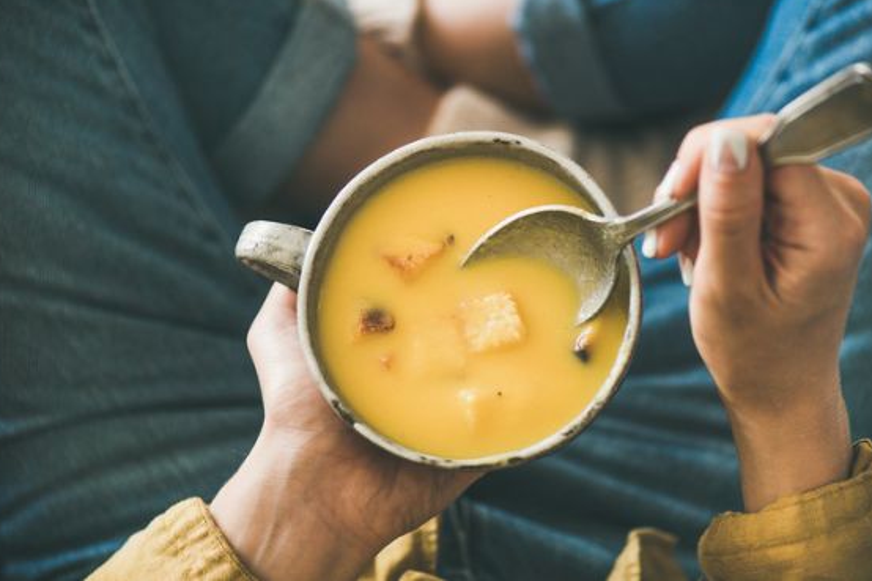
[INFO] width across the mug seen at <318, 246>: 120 mm
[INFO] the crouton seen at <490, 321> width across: 20 mm
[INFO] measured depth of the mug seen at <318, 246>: 447 mm
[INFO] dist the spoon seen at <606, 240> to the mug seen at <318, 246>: 106 mm
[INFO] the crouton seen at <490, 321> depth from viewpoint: 450 mm
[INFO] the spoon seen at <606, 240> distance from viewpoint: 439 mm
